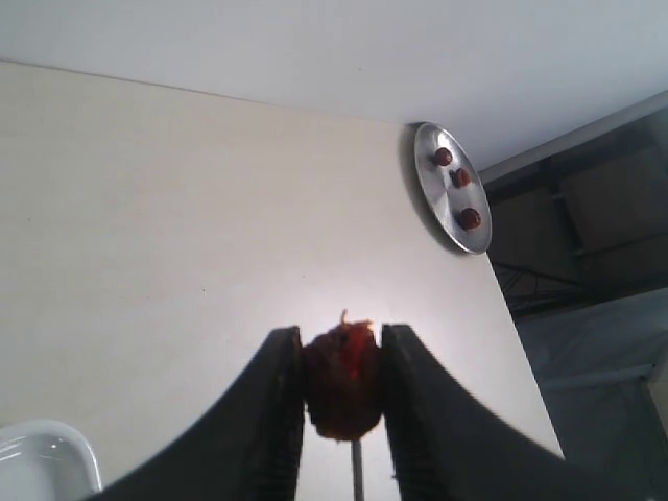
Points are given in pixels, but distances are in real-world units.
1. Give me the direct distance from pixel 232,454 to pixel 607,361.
211.7 cm
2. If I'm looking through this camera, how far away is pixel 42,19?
29.4 cm
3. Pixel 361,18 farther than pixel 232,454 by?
33.6 cm
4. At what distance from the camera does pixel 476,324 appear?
67.7 cm
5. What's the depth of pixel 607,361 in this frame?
187.4 cm
